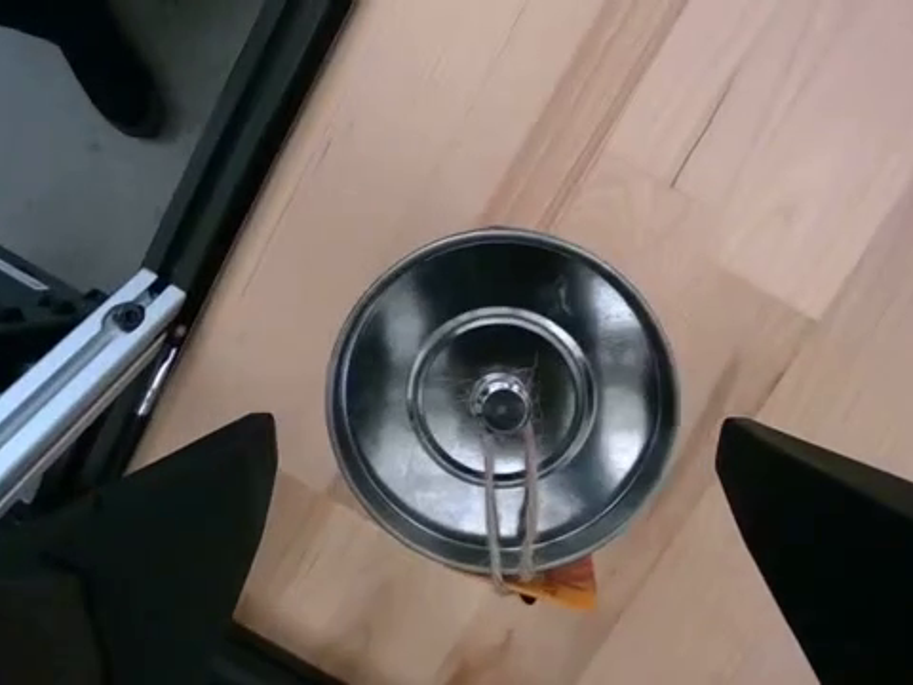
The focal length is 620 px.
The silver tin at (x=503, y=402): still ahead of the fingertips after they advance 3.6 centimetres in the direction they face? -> No.
